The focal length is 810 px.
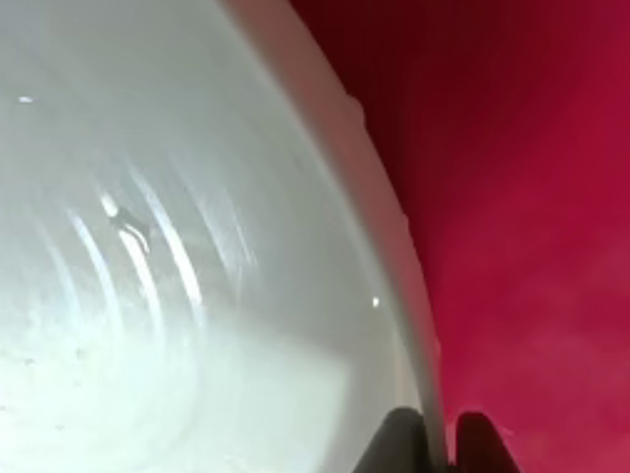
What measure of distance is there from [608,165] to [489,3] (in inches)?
0.87

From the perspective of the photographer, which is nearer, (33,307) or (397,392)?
(397,392)

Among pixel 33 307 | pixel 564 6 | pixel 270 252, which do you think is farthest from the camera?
pixel 33 307

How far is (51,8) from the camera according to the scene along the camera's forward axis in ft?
0.306

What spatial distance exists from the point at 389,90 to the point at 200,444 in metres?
0.065

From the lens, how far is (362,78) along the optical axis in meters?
0.091

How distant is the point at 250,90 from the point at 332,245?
0.020m

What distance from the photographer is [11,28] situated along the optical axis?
0.320 feet

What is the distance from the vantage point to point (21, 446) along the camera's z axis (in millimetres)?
152

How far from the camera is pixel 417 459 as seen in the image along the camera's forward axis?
0.270 feet

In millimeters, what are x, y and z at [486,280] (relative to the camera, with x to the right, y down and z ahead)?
(22, 5, 101)

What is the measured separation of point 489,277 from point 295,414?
3.4cm

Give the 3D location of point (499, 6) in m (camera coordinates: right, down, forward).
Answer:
(0.019, -0.024, 0.079)

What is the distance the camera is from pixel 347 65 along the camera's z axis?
0.091m

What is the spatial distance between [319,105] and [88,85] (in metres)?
0.028

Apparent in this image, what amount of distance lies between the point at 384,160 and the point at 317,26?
18mm

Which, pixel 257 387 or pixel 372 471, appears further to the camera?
pixel 257 387

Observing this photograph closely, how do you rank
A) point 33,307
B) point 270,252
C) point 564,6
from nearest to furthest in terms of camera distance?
point 564,6 → point 270,252 → point 33,307

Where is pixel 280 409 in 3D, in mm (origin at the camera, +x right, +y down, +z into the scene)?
(-4, 23, 115)

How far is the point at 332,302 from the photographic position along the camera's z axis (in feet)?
0.330

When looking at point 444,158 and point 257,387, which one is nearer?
point 444,158

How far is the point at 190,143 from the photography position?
96 millimetres

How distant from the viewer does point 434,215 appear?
9.8 cm
